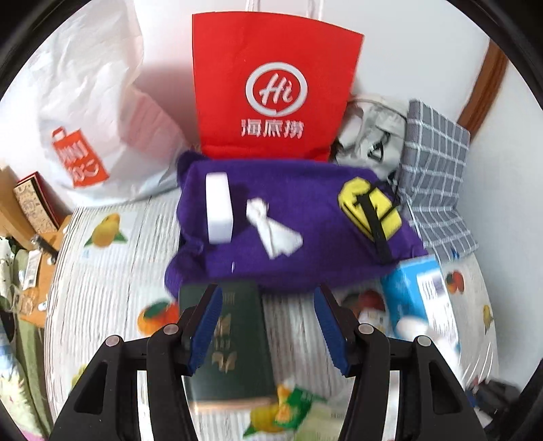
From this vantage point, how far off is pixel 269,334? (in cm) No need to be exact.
22 centimeters.

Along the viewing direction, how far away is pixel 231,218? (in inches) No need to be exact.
9 inches.

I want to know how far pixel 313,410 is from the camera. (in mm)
169 millimeters.

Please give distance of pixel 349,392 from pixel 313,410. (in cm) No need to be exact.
5 centimeters.

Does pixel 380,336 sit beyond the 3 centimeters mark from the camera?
Yes.

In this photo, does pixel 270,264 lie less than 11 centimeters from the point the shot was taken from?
No.

